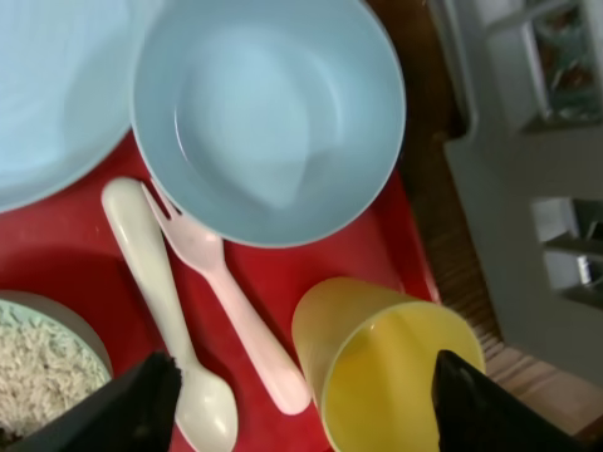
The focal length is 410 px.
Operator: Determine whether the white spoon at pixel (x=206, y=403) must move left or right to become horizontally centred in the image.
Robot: right
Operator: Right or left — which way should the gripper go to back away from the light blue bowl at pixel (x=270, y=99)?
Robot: right
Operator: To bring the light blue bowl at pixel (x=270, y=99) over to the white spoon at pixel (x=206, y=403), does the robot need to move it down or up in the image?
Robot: down
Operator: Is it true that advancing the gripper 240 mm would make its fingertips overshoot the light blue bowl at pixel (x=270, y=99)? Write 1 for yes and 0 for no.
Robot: 1
